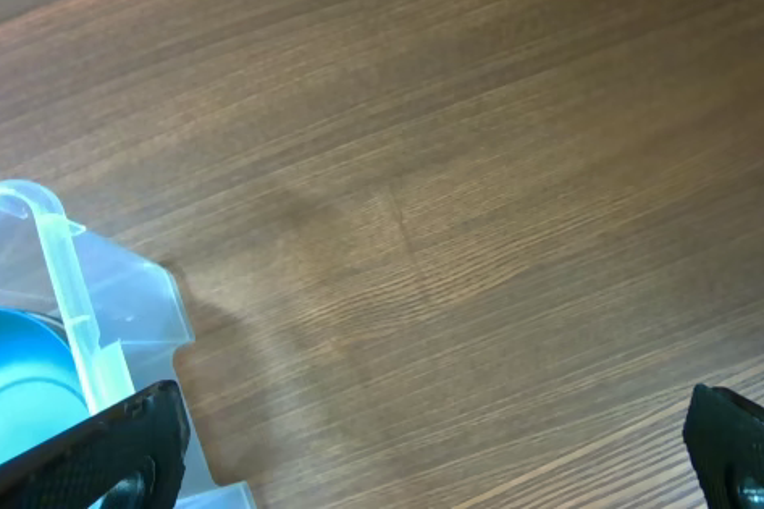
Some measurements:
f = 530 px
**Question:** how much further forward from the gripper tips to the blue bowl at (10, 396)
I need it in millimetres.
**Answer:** 185

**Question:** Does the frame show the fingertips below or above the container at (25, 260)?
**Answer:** Below

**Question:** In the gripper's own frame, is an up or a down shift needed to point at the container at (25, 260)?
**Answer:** down

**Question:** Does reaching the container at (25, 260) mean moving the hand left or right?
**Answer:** left

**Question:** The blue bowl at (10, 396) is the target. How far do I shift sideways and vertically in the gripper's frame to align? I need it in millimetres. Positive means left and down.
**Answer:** [+287, +176]

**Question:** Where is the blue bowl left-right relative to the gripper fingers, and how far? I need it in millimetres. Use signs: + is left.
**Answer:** +287

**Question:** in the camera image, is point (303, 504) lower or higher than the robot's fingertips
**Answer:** Lower

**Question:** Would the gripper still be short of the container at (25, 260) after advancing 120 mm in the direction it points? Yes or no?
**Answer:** Yes

